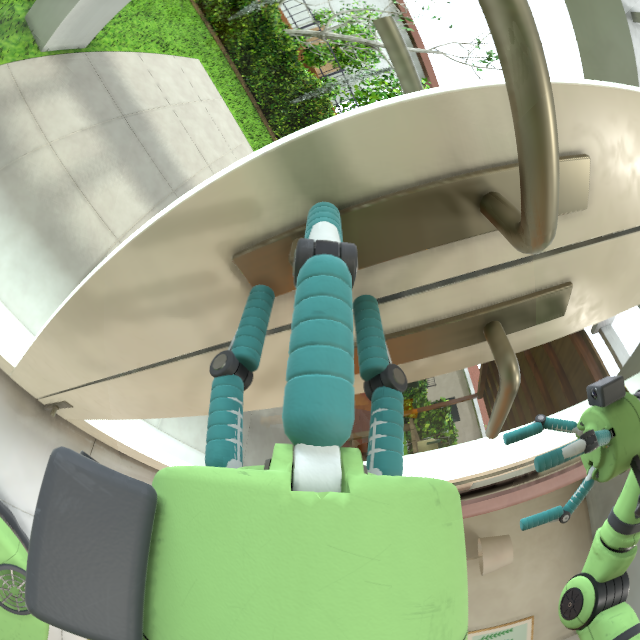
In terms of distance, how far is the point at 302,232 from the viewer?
140mm

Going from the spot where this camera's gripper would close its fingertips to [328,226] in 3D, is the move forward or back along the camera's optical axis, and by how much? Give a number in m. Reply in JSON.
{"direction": "back", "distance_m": 0.042}

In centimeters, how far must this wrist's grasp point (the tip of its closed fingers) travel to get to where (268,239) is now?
4.3

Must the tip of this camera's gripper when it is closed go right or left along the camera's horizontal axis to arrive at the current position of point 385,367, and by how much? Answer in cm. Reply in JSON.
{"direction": "right", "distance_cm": 3.0}

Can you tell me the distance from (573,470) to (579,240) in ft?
3.722

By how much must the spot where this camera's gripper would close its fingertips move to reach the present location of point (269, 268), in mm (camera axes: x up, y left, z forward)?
(15, 28, 28)

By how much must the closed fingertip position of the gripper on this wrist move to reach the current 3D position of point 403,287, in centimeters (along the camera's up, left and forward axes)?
(0.6, -5.6, 4.2)

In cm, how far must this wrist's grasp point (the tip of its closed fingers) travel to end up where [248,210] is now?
5.7

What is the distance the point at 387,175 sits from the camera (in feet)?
0.396

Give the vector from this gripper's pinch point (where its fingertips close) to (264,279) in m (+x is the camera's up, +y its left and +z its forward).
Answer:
(0.009, 0.032, 0.034)

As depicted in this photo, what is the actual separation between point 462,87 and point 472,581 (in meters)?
3.305

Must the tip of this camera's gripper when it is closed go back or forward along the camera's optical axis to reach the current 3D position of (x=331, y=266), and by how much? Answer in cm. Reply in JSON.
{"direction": "back", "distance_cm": 6.7}

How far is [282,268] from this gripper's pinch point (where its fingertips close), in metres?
0.037

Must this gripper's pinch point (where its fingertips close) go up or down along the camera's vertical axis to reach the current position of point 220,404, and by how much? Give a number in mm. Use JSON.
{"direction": "down", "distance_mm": 47}

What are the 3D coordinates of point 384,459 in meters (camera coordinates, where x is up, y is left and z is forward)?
(-0.049, -0.023, 0.087)

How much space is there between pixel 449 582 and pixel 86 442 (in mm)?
1035

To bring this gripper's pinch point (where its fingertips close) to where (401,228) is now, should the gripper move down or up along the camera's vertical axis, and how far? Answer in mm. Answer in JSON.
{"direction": "up", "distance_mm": 33}

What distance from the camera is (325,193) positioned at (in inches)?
5.10

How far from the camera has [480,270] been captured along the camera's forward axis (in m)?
0.163

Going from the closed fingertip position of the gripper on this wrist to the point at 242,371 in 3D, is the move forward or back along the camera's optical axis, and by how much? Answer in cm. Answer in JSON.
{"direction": "back", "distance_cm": 1.7}
